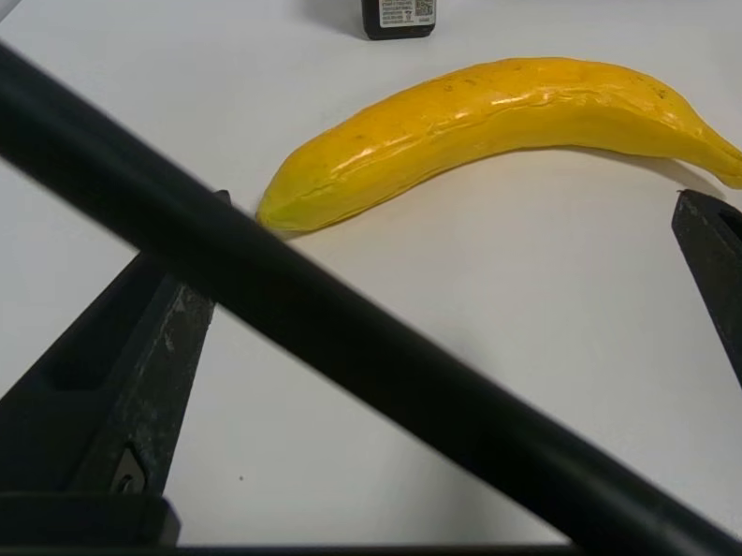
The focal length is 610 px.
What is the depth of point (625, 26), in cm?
35.9
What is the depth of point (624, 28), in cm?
35.7
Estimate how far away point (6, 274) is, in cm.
22.8
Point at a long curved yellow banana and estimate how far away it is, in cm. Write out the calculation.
Position in the image: (524, 103)
Edges: (288, 156), (698, 116)
Size in pixels = √((698 − 288)² + (156 − 116)²) = 412 px
True size ≈ 17.0 cm
Depth = focal length × true size / size in pixels = 610 × 17.0 / 412 = 25.2 cm
